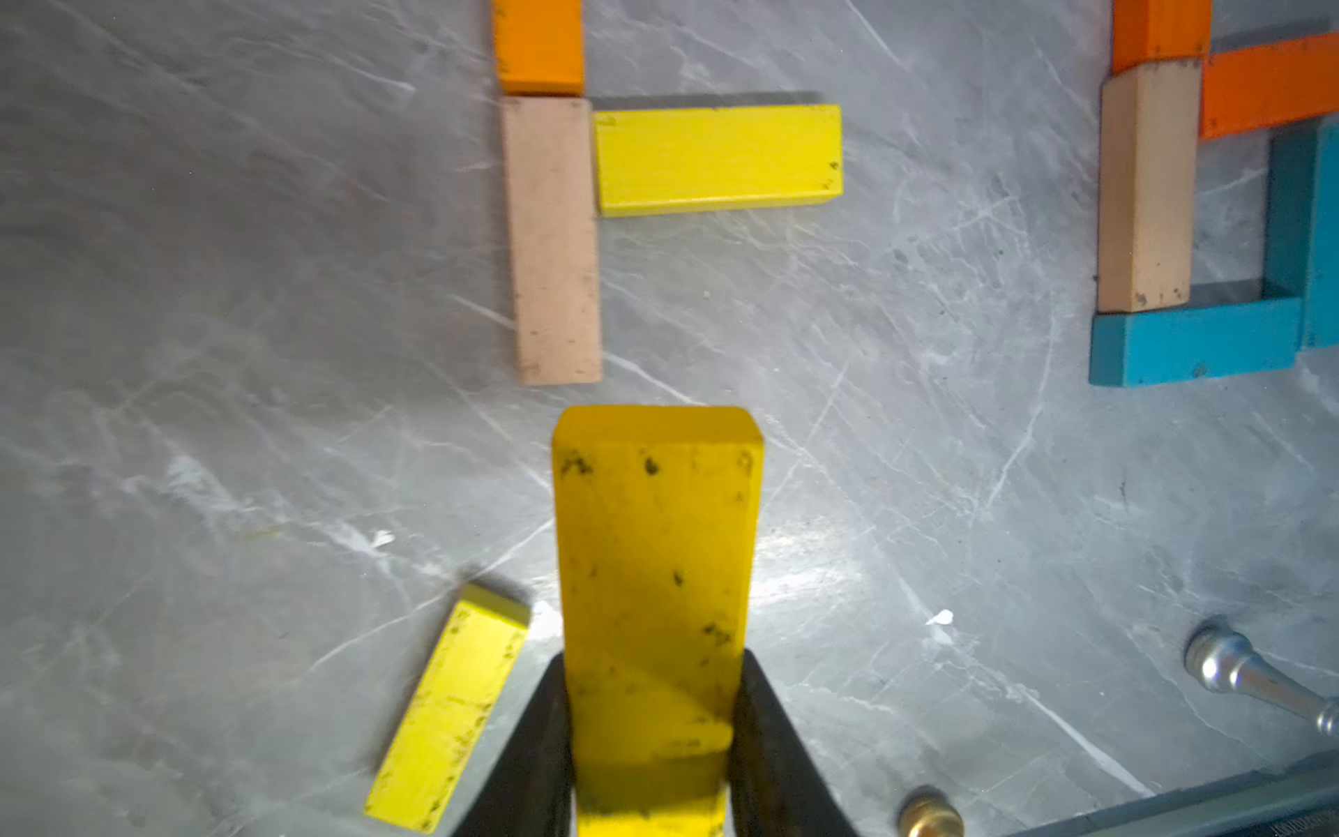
| the yellow block at <708, 158> measured length (centimetres) | 8.8 |
| measured distance the orange block at <537, 27> to the yellow plank at <657, 472> (centimetres) | 15.7 |
| breadth of the tan plank at <546, 126> (centimetres) | 2.9 |
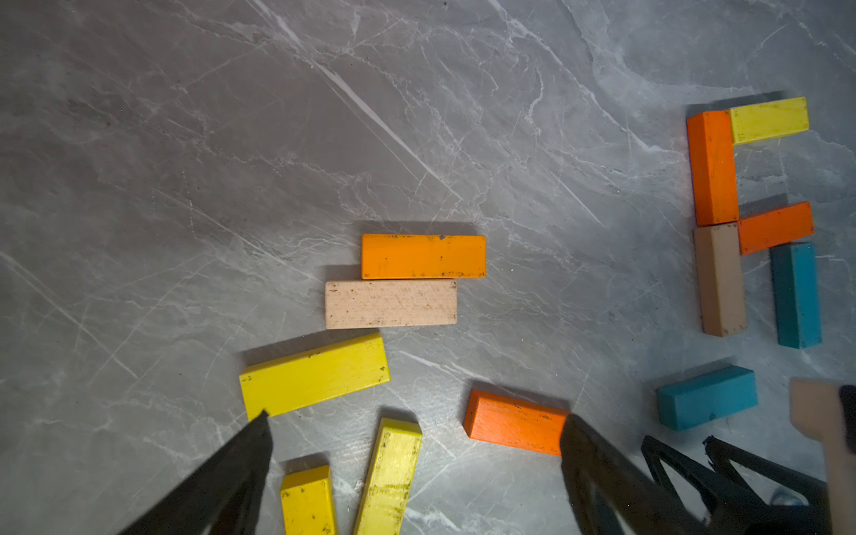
| the orange plank at <397, 255> measured length (centimetres) | 8.5 |
| measured distance the orange block at <504, 420> to the orange plank at <397, 255> (centimetres) | 13.5 |
| breadth of the yellow top plank at <301, 380> (centimetres) | 3.1 |
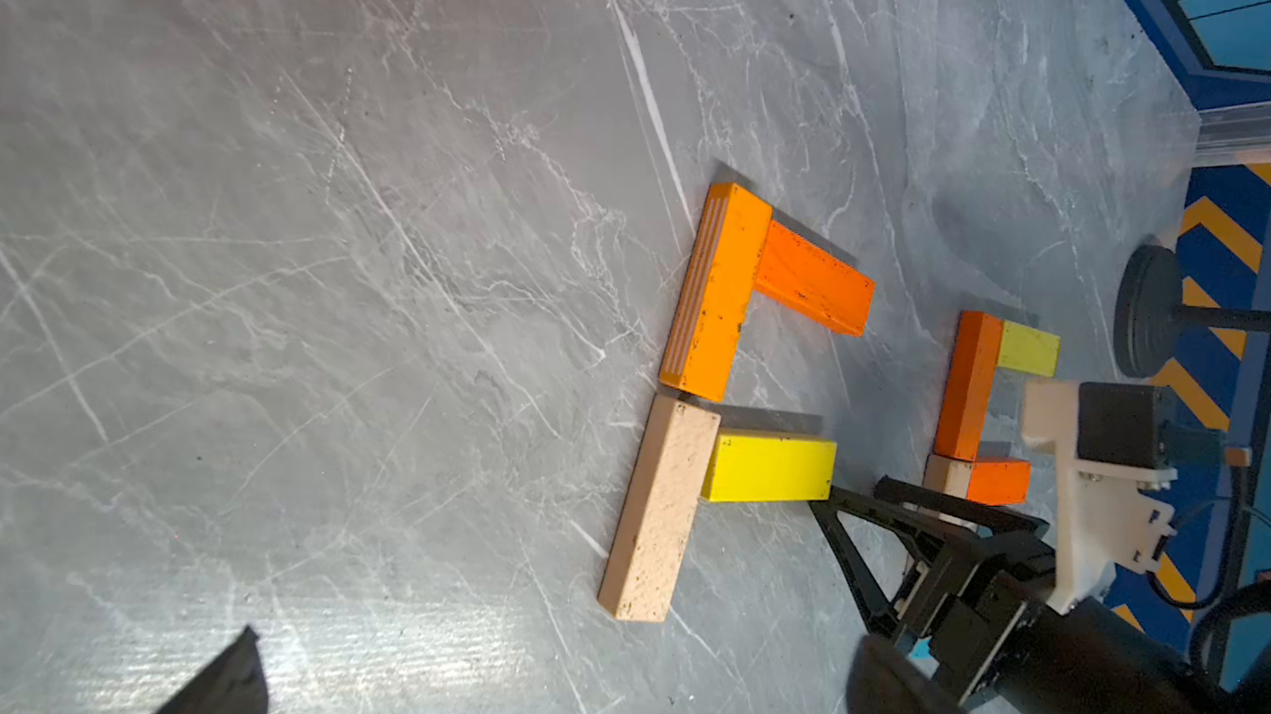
| the orange block at <733, 223> measured length (centimetres) | 8.6 |
| measured distance the yellow plank at <764, 466> to the orange block at <733, 223> (centimetres) | 11.0 |
| breadth of the orange block at <733, 223> (centimetres) | 3.1 |
